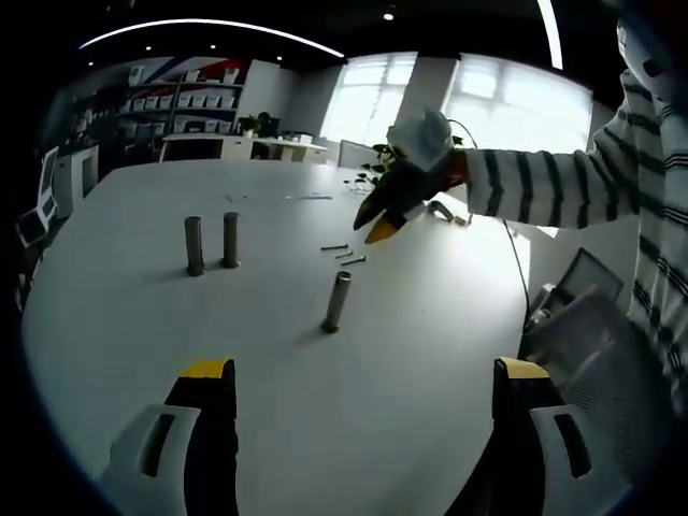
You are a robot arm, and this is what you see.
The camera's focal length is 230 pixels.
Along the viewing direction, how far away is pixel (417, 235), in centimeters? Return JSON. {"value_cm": 55.6}
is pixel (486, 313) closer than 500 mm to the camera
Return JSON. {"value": true}
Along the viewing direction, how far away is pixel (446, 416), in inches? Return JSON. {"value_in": 6.2}
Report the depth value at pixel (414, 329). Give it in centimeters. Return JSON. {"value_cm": 25.2}
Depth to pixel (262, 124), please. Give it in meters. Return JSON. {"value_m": 2.819}
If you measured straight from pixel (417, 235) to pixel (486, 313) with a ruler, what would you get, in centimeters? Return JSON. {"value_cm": 28.1}
